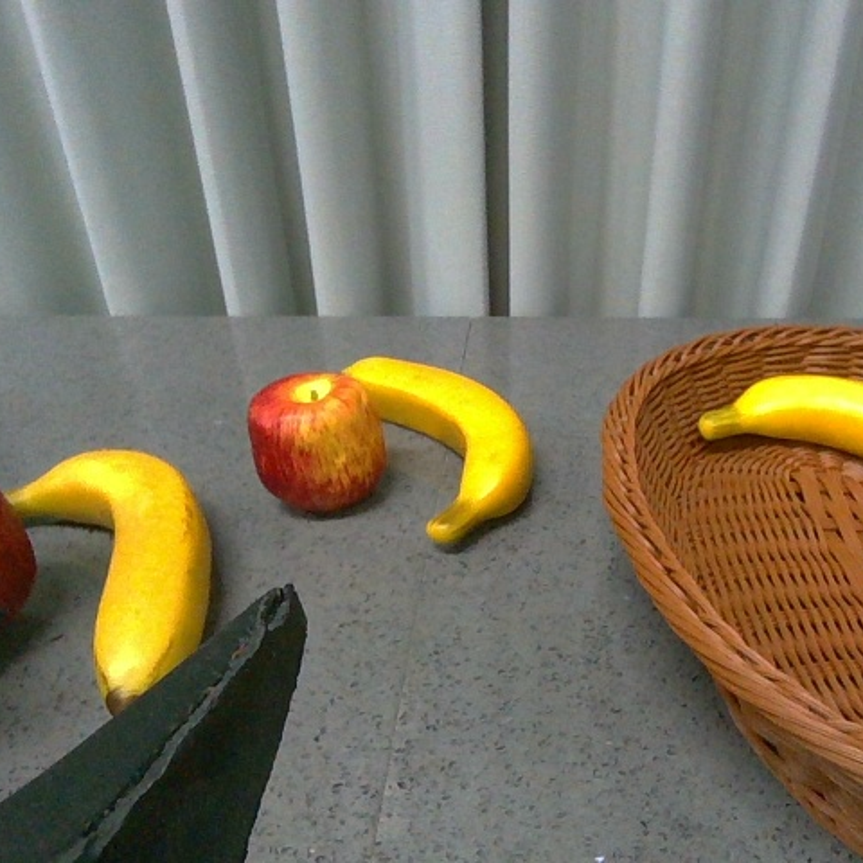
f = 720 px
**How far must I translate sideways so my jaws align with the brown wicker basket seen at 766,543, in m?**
It's 0.112 m right.

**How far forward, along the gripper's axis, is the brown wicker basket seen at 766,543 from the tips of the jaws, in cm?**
That'd be 19.4 cm.

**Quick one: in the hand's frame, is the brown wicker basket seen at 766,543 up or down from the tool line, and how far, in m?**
Go 0.143 m down.

